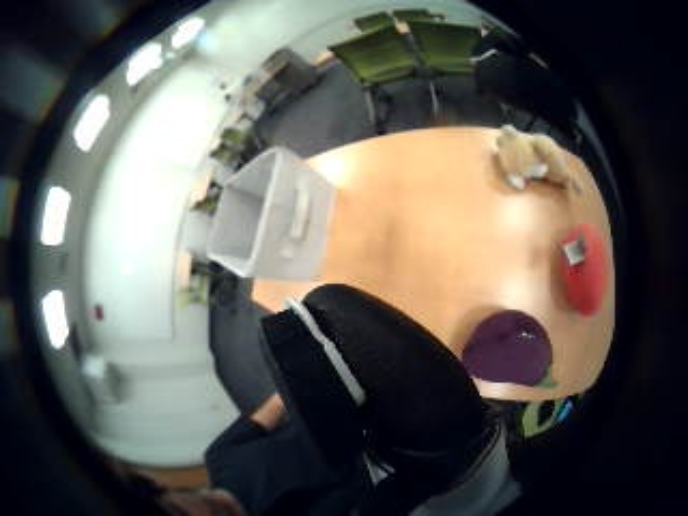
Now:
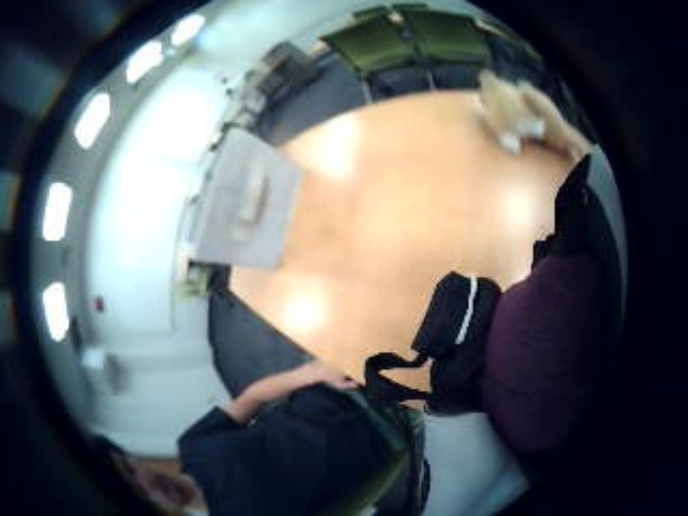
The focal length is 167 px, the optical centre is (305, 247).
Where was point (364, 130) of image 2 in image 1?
[392, 157]
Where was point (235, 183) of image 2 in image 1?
[284, 204]
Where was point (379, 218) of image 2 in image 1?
[410, 238]
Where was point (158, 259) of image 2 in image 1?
[157, 265]
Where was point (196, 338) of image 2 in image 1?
[197, 345]
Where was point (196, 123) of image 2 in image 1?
[196, 128]
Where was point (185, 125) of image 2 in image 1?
[185, 130]
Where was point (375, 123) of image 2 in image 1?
[402, 152]
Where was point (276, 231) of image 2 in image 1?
[314, 246]
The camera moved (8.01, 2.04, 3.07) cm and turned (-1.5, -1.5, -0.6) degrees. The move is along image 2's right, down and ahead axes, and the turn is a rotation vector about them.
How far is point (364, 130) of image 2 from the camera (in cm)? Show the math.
Match in image 1: (392, 157)
Lens distortion: too large to triangulate
Estimated depth ≈ 24.7 cm
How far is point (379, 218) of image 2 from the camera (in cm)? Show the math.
Match in image 1: (410, 238)
Lens distortion: too large to triangulate
Estimated depth ≈ 20.8 cm
